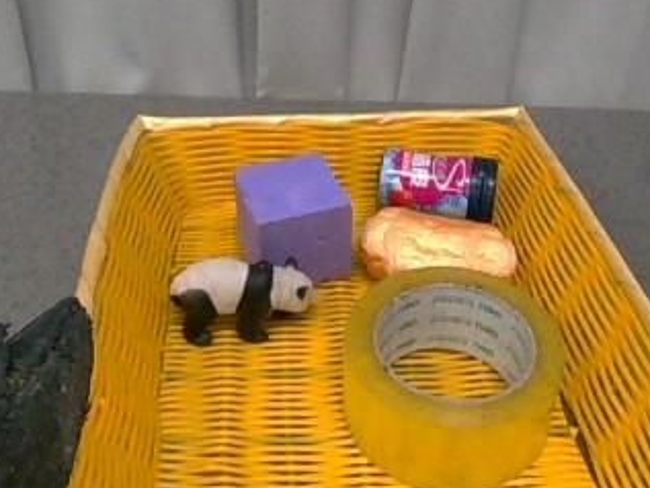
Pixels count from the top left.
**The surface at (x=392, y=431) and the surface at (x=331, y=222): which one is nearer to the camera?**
the surface at (x=392, y=431)

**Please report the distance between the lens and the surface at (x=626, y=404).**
~403 millimetres

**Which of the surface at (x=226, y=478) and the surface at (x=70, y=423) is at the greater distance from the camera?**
the surface at (x=226, y=478)

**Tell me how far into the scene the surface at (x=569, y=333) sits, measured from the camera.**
~460 millimetres

